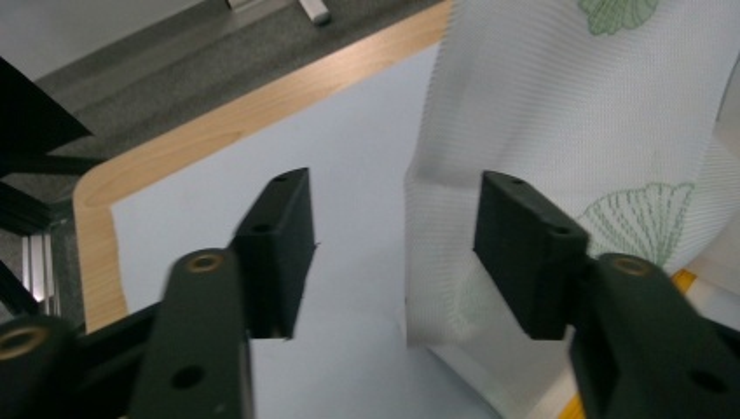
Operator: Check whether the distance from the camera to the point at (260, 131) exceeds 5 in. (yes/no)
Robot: Yes.
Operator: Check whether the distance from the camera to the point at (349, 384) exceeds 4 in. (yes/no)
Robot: Yes.
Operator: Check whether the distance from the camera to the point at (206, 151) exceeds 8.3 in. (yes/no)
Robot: Yes.
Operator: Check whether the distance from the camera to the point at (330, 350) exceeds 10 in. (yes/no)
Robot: No.
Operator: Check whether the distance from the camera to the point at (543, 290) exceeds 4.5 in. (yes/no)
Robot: No.
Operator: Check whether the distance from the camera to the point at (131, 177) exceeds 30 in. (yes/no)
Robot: No.
